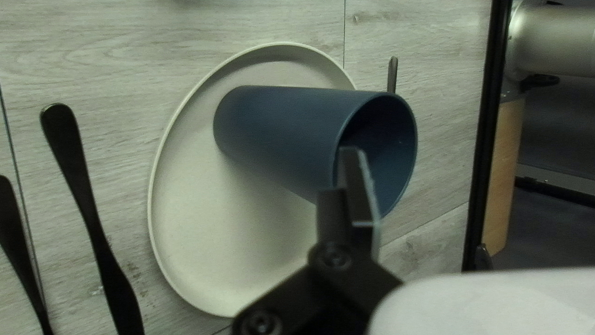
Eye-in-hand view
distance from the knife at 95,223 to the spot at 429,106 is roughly 42.5 centimetres
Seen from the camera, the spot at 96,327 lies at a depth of 37.5 centimetres.
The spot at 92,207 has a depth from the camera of 34.9 centimetres.
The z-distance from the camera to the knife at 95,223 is 35.3 centimetres.
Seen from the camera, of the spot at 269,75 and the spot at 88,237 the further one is the spot at 269,75.
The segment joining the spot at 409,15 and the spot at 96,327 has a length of 43.9 centimetres.
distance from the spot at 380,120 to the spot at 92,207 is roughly 21.6 centimetres
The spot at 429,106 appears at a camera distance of 61.4 centimetres.
